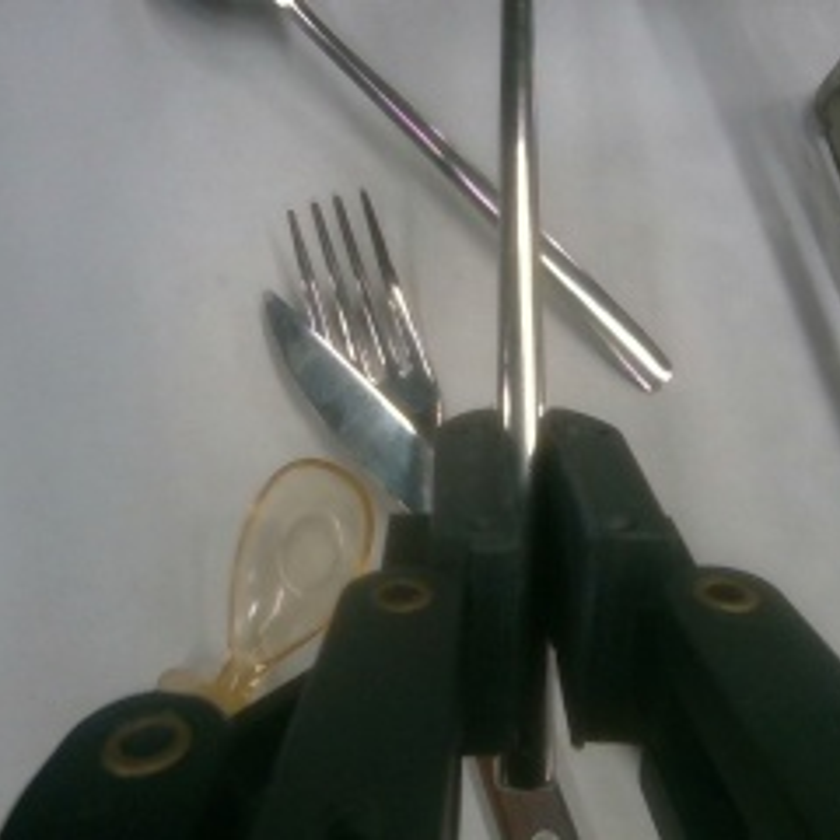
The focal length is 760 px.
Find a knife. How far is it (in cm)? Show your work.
Position in the image: (376, 432)
Opposite edges: (327, 422), (367, 383)
Apparent size = sqrt((367 - 327)^2 + (422 - 383)^2) = 56 px
True size: about 1.3 cm
Depth = focal length * true size / apparent size = 760 * 1.3 / 56 = 17.6 cm
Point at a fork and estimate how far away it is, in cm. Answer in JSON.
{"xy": [358, 313], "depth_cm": 18.2}
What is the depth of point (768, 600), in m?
0.070
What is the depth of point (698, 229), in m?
0.194
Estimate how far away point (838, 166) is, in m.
0.200
